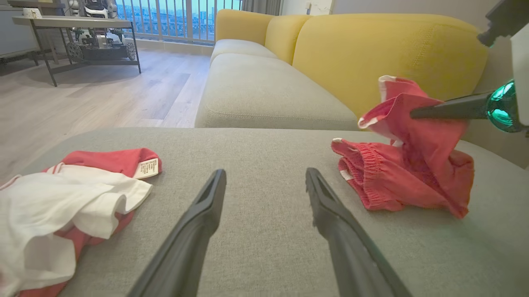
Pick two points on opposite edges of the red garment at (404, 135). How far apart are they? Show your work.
True span ~ 16.4 cm
Opposite edges: (398, 210), (409, 80)
Span in the image = sqrt((409 - 398)**2 + (210 - 80)**2) = 130 px
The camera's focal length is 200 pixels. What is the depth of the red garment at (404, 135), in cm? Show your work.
Depth = focal length * true span / span in the image = 200 * 16.4 / 130 = 25.2 cm
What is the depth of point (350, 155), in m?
0.29
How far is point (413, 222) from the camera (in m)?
0.26
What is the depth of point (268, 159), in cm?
33.5
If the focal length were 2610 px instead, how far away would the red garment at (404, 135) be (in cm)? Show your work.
Depth = focal length * true span / span in the image = 2610 * 16.4 / 130 = 329.3 cm
